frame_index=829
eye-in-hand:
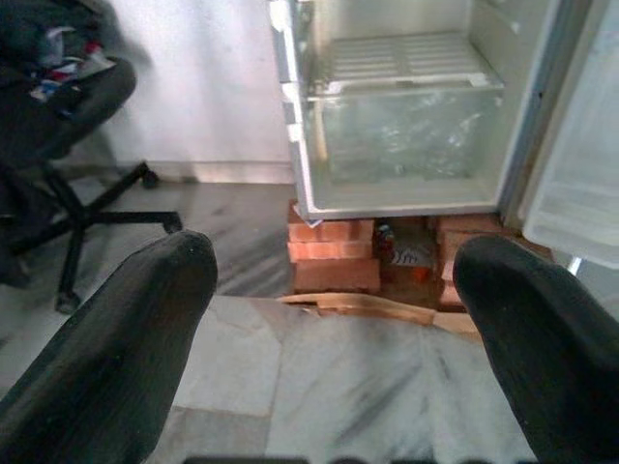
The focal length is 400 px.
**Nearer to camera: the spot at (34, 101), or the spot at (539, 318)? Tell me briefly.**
The nearer one is the spot at (539, 318).

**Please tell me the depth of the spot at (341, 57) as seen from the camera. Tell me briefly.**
33.7 in, roughly.

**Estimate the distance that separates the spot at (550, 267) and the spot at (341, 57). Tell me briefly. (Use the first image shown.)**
34.4 in

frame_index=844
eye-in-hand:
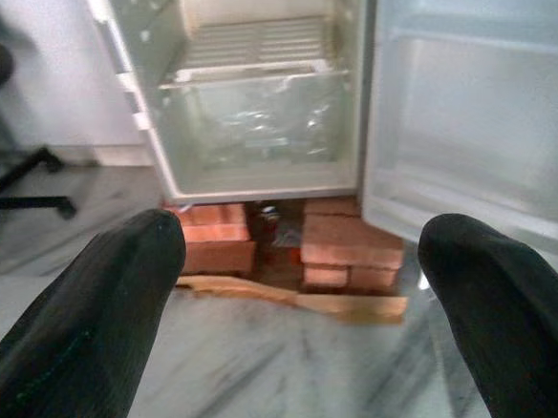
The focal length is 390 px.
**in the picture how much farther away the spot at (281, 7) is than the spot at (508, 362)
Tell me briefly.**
Depth difference is 32.8 in.

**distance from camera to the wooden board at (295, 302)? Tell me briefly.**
Estimated at 34.8 in.

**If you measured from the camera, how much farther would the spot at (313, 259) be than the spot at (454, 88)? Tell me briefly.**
Close to 11.0 in.

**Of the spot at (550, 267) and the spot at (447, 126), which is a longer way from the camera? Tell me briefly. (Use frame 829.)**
The spot at (447, 126), by depth.

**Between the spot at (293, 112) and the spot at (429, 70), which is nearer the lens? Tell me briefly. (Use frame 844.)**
Pretty sure it's the spot at (429, 70).

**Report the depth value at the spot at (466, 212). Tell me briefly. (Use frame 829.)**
It's about 34.0 in away.

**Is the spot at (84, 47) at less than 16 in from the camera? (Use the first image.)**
No.

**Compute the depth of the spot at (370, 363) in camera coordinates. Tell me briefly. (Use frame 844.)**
32.0 in, roughly.

